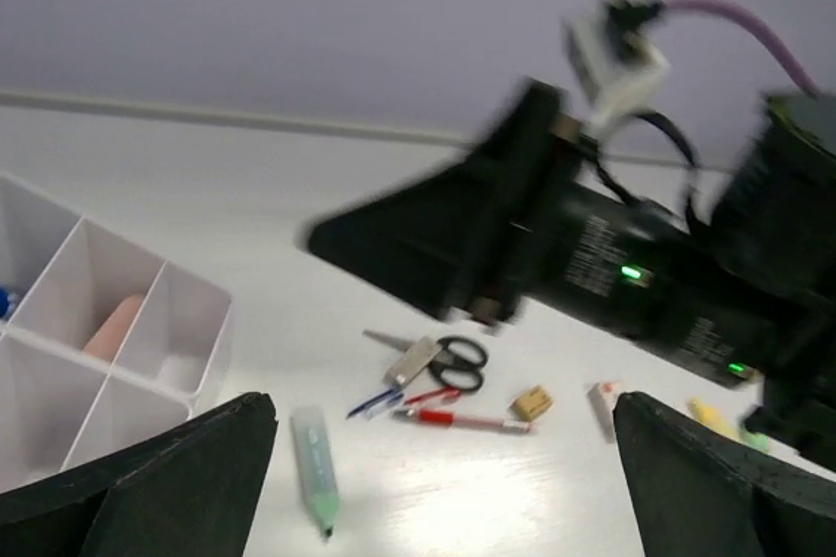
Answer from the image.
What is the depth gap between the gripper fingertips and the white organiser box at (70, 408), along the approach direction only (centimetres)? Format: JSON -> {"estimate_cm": 10.4}
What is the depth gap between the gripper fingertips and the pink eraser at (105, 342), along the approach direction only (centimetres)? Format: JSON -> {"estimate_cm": 16.3}
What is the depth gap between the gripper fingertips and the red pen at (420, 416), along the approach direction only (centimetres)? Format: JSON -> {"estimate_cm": 17.3}
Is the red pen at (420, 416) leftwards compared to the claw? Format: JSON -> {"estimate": true}
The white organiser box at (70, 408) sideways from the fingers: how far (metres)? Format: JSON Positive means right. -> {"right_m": -0.233}
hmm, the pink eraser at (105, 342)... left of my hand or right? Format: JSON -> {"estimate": "left"}
